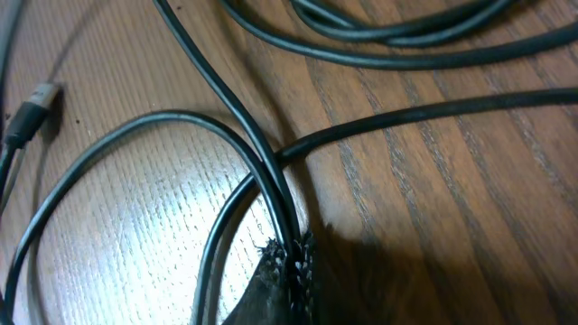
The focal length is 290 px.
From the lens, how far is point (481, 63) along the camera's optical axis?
0.088m

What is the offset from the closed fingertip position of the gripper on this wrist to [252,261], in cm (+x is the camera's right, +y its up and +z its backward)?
(-1.2, -0.1, -1.0)

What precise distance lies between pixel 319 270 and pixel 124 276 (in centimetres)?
9.2

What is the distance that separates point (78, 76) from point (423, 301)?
6.99 inches

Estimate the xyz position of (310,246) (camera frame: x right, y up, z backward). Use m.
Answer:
(0.008, -0.027, -0.093)

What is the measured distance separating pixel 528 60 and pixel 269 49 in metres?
0.083

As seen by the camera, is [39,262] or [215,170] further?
[39,262]

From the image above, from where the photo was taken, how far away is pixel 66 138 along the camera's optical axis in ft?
0.470

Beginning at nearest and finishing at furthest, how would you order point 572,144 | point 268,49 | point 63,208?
1. point 572,144
2. point 268,49
3. point 63,208

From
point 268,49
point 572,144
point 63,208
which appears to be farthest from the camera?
point 63,208

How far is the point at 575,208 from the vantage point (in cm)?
7.8

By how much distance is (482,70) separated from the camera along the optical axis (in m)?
0.088

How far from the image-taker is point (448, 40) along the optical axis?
9.0 centimetres

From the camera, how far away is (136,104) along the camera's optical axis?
131 millimetres

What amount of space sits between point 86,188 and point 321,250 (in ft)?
0.372

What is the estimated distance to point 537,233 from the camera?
0.080 metres

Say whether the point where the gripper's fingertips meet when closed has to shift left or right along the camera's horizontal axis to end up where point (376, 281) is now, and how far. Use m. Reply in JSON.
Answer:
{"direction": "right", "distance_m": 0.028}

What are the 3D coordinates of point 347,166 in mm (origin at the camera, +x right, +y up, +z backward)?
(20, -2, -98)

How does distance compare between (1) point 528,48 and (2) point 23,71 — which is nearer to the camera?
(1) point 528,48

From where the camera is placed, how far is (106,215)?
5.13 inches

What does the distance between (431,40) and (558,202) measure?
0.191ft

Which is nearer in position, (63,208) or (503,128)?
(503,128)

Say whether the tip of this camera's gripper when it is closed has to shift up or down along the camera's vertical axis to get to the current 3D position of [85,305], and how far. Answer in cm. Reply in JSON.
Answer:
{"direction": "down", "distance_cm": 2.9}

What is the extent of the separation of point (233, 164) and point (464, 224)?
0.260 feet

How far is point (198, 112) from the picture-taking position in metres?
0.120

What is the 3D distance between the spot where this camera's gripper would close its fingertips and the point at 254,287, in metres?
0.026

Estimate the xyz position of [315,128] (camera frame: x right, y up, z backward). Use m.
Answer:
(0.010, 0.011, -0.103)
